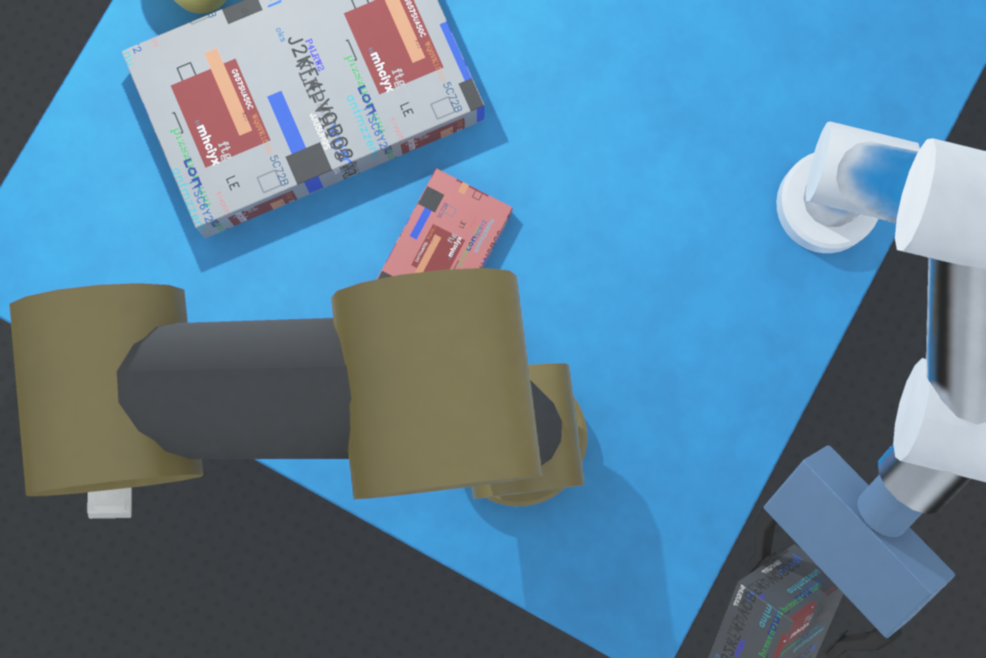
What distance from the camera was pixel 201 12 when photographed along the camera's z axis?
5.269ft

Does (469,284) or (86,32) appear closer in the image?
(469,284)

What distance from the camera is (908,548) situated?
3.911 ft

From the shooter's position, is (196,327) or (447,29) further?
(447,29)

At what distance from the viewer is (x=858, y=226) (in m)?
1.557

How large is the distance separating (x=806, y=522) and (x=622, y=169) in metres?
0.499

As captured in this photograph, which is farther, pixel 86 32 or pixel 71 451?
pixel 86 32

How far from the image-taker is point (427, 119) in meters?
1.541

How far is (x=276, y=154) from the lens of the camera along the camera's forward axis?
1535 millimetres

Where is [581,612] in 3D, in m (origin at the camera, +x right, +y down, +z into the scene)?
(0.087, 0.279, 1.543)

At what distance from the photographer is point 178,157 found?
153.3 cm

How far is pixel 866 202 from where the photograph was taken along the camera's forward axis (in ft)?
4.197

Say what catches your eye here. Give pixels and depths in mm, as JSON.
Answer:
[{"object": "box", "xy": [297, 98], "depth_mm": 1542}]

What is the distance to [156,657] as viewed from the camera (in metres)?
2.211

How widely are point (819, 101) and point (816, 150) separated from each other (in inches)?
6.07

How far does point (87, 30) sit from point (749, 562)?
145.4 centimetres

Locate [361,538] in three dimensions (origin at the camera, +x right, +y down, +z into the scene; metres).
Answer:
(-0.187, 0.297, 2.235)

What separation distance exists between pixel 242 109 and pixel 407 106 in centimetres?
16.2
